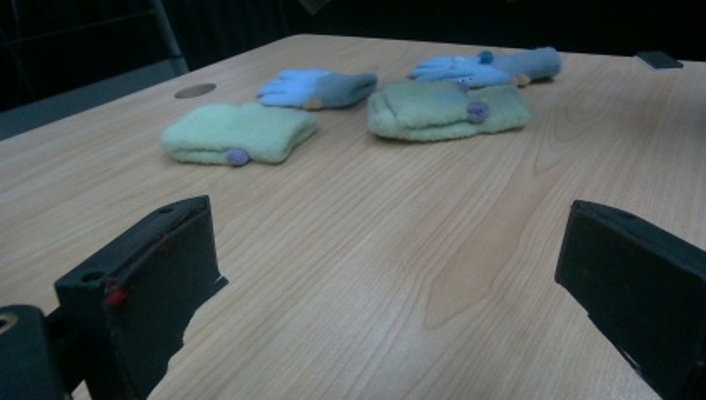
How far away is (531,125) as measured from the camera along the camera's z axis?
269 mm

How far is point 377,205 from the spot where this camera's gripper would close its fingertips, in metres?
0.10

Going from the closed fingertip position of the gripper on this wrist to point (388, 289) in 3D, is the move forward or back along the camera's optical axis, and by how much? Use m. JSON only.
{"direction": "forward", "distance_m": 0.049}

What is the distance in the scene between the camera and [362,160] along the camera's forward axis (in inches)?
10.05

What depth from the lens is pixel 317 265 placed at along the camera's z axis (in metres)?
0.18

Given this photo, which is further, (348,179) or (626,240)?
(348,179)

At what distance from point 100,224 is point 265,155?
11.4 centimetres

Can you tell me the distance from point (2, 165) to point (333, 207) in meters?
0.33

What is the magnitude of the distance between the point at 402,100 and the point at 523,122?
0.09 m

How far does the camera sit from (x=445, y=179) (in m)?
0.23

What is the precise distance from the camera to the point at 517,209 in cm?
19.6

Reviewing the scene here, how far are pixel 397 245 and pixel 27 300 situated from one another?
190 mm

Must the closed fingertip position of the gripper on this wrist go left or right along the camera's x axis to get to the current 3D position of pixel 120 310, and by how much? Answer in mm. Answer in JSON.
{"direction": "left", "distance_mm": 49}

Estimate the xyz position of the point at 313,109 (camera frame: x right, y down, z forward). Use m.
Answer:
(-0.037, -0.086, 0.339)

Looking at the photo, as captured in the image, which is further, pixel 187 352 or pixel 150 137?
pixel 150 137

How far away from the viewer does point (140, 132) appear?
0.35m

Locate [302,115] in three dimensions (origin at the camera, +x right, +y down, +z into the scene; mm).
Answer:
(-40, -67, 287)

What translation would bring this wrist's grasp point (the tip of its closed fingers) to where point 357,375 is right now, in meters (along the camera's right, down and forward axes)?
(-0.008, 0.057, 0.019)

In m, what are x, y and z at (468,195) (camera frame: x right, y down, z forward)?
(0.067, -0.003, 0.209)

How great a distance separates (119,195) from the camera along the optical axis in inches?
10.10

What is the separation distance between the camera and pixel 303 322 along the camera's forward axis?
153 millimetres

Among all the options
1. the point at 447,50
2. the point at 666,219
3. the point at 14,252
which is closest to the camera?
the point at 666,219

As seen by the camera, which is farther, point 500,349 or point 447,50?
point 447,50

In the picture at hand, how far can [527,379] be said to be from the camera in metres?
0.12

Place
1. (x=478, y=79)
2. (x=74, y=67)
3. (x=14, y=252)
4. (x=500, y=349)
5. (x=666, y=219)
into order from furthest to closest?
(x=74, y=67)
(x=478, y=79)
(x=14, y=252)
(x=666, y=219)
(x=500, y=349)

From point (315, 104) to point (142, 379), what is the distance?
0.963 ft

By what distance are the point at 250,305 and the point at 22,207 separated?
8.69 inches
